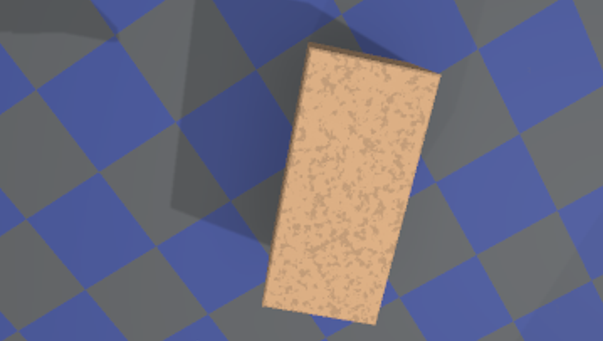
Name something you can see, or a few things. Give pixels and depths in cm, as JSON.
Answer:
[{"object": "box", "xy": [346, 182], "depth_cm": 21.4}]

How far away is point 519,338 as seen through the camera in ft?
0.995

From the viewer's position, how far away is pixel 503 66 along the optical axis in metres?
0.270

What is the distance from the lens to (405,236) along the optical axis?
29.0 centimetres

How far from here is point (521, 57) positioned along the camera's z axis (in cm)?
27.0

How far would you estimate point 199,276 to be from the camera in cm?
29.5

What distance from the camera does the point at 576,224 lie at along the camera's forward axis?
0.288m

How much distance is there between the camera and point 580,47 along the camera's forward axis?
0.268 m
